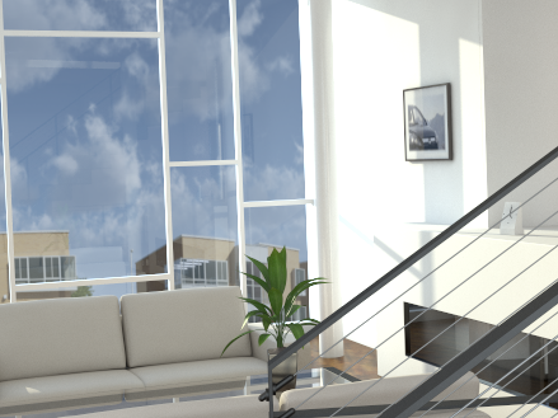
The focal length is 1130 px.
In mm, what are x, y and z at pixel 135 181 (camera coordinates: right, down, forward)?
(-939, -186, 7577)

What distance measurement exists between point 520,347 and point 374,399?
1686 mm

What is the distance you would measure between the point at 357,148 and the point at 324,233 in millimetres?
690

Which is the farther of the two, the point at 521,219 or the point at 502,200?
the point at 502,200

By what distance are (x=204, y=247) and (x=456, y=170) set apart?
2.35 meters

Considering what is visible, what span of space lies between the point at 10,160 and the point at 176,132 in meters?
1.07

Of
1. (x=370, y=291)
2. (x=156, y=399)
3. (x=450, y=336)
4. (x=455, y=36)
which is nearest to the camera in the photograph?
(x=370, y=291)

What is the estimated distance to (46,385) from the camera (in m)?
5.26

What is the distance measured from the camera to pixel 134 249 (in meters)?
7.59

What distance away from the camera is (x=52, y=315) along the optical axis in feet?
18.7

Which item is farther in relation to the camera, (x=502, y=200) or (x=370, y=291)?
(x=502, y=200)

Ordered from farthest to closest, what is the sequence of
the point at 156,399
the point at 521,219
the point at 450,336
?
the point at 450,336
the point at 521,219
the point at 156,399

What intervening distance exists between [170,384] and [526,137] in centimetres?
213

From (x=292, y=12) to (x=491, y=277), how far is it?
3.44 m

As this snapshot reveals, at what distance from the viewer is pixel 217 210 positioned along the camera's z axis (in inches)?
305

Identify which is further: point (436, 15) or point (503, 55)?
point (436, 15)

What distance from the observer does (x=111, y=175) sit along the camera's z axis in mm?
7524

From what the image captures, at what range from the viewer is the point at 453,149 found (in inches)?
235

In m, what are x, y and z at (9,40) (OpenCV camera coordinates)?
(-1.68, -1.07, 7.30)

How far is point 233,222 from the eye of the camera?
7.79 metres

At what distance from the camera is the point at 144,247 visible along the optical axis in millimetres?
7609

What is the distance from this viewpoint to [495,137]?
562 centimetres

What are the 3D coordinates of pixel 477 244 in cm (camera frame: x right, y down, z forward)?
(91, 16, 511)
